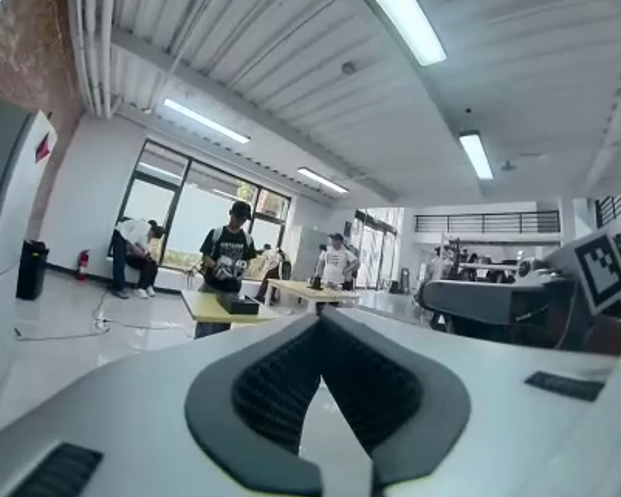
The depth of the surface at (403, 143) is 2.59 m.
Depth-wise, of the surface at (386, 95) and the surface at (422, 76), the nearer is the surface at (422, 76).
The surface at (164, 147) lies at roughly 3.24 m from the camera.
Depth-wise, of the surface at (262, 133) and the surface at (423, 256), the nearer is the surface at (262, 133).
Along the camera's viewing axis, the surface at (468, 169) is 2.82 m out.
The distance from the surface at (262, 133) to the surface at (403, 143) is 1.94 m.
